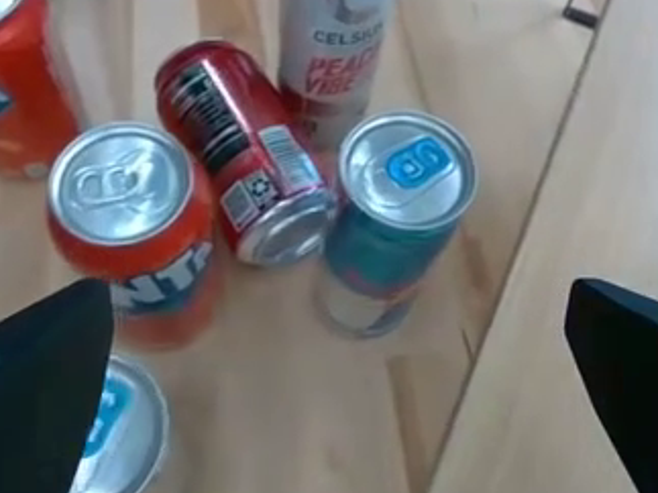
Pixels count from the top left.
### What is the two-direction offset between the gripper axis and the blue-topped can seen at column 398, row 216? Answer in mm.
Right: 27 millimeters, down: 34 millimeters

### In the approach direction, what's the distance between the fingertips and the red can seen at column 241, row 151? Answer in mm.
218 millimeters

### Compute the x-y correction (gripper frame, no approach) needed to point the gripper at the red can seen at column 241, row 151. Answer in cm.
Left: 3.7 centimeters, down: 3.7 centimeters

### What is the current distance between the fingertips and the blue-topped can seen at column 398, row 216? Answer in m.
0.134 meters

